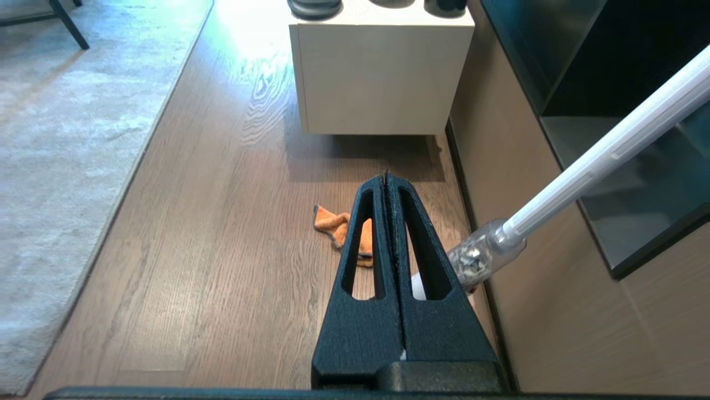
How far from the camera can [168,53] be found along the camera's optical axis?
1327 millimetres

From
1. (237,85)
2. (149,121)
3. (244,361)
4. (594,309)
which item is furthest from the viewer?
(237,85)

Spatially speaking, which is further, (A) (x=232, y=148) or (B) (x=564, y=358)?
(A) (x=232, y=148)

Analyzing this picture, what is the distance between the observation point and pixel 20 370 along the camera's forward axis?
2.181 feet

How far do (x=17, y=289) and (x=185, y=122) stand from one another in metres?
0.59

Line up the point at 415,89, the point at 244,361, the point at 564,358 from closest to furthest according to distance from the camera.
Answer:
the point at 564,358
the point at 244,361
the point at 415,89

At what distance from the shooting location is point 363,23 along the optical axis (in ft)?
2.34

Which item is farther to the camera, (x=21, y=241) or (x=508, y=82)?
(x=21, y=241)

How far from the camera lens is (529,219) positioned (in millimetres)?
456

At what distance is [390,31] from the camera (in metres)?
0.72

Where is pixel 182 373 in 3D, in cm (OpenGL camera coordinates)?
(-33.4, -33.5, -68.1)

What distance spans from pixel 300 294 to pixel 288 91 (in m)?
0.73

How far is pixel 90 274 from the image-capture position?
800mm

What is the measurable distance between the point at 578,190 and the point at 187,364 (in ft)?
2.39

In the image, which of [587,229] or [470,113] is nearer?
[587,229]

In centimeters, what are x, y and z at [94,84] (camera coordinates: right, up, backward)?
(-88.7, 38.7, -119.8)

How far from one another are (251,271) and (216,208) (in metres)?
0.21

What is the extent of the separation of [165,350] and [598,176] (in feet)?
2.60

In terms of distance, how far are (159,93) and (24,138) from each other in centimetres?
39.0

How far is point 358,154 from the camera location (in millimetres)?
1051

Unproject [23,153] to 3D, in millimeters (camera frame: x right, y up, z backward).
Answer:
(-943, 129, -1003)

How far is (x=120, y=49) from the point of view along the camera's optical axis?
1.33 metres

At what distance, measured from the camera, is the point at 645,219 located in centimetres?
45.8
